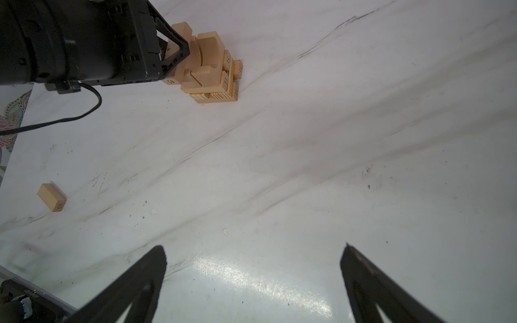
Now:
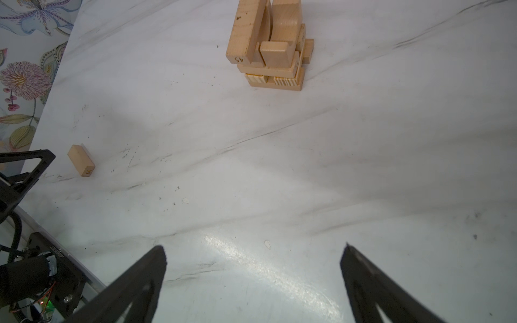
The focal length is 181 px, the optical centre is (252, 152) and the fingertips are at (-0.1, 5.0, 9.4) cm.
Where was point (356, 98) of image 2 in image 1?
[277, 100]
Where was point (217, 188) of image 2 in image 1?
[179, 194]
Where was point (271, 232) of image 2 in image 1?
[227, 221]
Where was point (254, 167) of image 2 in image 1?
[208, 169]
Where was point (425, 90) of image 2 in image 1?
[323, 85]
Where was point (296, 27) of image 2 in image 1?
[220, 53]
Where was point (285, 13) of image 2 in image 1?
[208, 44]
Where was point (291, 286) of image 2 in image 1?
[247, 263]
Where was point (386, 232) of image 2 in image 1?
[311, 199]
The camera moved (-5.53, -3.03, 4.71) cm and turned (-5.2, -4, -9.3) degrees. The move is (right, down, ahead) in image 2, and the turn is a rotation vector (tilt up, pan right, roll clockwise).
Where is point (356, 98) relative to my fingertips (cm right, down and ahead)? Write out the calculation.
In image 1: (277, 100)
Lens distortion: small
Without the rotation = (277, 100) rotated by (5.2, 4, 9.3) degrees = (301, 87)
Shift in x = 301 - 356 = -55 px
Pixels from centre = 301 - 252 = 49 px
Depth = (focal length × move right - pixels from centre × move ahead) / shift = (181 × (-5.53) - 49 × 4.71) / (-55) = (-1000.93 - 230.79) / (-55) = -1231.72 / (-55) = 22.4 cm
Right of the camera ≈ 12.8 cm
Down from the camera ≈ -6.3 cm
From the fingertips = (right, down, depth) - fingertips = (12.8, -6.3, 22.4) - (-0.1, 5.0, 9.4) = (12.9, -11.3, 13.0) cm
Between the fingers? no
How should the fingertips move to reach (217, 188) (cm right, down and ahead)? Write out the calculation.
In image 1: (179, 194)
Lens distortion: small
Without the rotation = (179, 194) rotated by (5.2, 4, 9.3) degrees = (190, 165)
Shift in x = 190 - 217 = -27 px
Pixels from centre = 190 - 252 = -62 px
Depth = (focal length × move right - pixels from centre × move ahead) / shift = (181 × (-5.53) - (-62) × 4.71) / (-27) = (-1000.93 - (-292.02)) / (-27) = -708.91 / (-27) = 26.3 cm
Right of the camera ≈ -5.0 cm
Down from the camera ≈ 4.8 cm
From the fingertips = (right, down, depth) - fingertips = (-5.0, 4.8, 26.3) - (-0.1, 5.0, 9.4) = (-4.9, -0.2, 16.9) cm
Between the fingers? no
